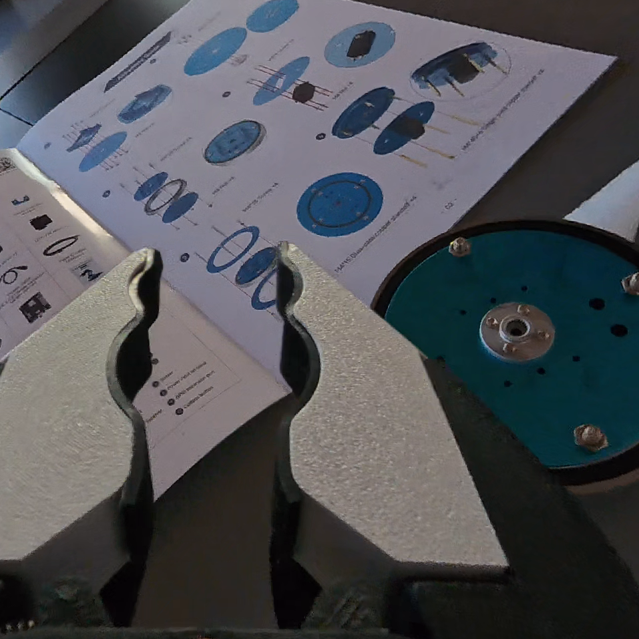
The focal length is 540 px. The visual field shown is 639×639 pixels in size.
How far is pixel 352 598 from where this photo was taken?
2.44 inches

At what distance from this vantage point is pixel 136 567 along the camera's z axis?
0.188 metres

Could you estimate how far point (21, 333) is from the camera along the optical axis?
9.21 inches

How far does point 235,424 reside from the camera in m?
0.200

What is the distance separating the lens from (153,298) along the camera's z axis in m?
0.123

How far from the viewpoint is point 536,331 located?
7.00 inches

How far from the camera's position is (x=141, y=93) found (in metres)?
0.341

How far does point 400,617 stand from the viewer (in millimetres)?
68

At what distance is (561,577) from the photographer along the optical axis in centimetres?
6.9
